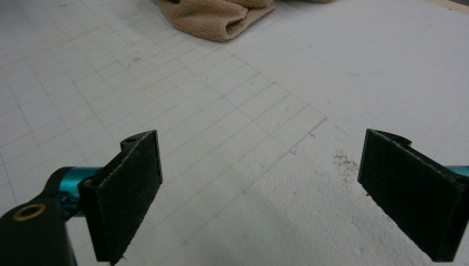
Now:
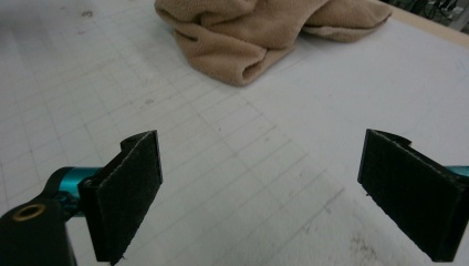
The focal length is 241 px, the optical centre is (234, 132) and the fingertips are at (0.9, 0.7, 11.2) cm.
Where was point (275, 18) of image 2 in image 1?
out of view
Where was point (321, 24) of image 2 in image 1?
out of view
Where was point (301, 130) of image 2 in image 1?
[284, 74]
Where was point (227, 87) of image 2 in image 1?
[211, 43]
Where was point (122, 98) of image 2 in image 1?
[109, 58]
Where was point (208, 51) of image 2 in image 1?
[191, 11]
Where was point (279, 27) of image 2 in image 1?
out of view
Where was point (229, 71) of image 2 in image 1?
[213, 26]
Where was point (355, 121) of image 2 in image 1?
[334, 64]
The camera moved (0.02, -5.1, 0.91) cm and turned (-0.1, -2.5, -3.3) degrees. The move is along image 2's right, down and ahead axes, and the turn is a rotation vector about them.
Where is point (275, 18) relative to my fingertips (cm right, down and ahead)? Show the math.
In image 1: out of view, so can't triangulate
Depth by eye ≈ 27.0 cm
Right of the camera ≈ 4.7 cm
Down from the camera ≈ -12.9 cm
From the fingertips = (right, down, depth) − fingertips = (4.7, -12.9, 27.0) − (0.9, 0.7, 11.2) = (3.8, -13.6, 15.8) cm
Between the fingers? no
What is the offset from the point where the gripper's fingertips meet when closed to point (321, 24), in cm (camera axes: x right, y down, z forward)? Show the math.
In image 1: out of view, so can't triangulate
Depth by eye ≈ 29.4 cm
Right of the camera = (x − centre x) × depth / focal length = (321 − 234) × 29.4 / 241 = 10.6 cm
Down from the camera = (y − centre y) × depth / focal length = (24 − 132) × 29.4 / 241 = -13.2 cm
From the fingertips = (right, down, depth) − fingertips = (10.6, -13.2, 29.4) − (0.9, 0.7, 11.2) = (9.7, -13.9, 18.2) cm
Between the fingers? no
